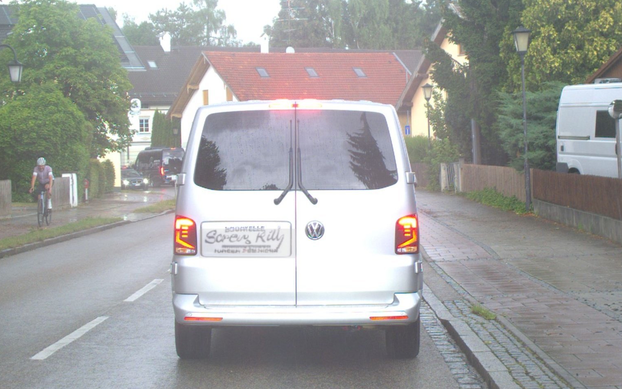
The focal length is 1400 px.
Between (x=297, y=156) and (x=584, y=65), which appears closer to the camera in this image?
(x=297, y=156)

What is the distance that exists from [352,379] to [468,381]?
31.6 inches

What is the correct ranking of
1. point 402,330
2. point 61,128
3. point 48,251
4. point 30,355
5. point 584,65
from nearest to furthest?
1. point 402,330
2. point 30,355
3. point 48,251
4. point 584,65
5. point 61,128

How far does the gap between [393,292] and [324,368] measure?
2.33 feet

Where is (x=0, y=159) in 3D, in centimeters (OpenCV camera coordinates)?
(-1244, -138, 5614)

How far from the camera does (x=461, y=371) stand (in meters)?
9.87

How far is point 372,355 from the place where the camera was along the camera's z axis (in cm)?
971

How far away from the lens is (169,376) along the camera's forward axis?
32.3 feet

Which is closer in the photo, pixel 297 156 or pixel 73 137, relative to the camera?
pixel 297 156

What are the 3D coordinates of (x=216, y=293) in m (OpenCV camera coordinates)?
(-0.66, 0.69, 9.83)

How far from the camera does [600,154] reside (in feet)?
91.8

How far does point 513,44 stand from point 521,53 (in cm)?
34

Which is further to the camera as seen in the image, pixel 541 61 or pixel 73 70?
pixel 73 70

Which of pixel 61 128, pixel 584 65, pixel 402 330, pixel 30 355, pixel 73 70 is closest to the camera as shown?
pixel 402 330

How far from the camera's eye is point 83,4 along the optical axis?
59987 mm

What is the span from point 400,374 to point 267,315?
3.33 feet

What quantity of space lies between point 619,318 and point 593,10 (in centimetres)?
2280

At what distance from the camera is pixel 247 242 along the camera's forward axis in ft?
32.4

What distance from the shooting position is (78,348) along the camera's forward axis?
11.5 m

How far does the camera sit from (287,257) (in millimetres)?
9838

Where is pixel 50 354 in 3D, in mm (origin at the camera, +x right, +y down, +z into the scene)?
(-2051, 1251, 11044)

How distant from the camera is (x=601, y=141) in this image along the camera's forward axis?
91.6 ft

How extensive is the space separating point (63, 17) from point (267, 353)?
52.1 meters
